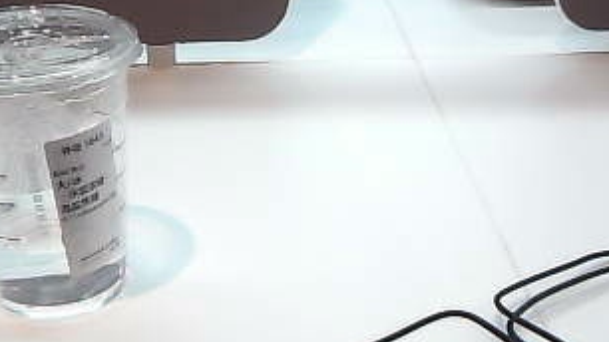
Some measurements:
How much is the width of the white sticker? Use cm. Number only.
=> 2.9
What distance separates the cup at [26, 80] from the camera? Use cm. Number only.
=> 35.5
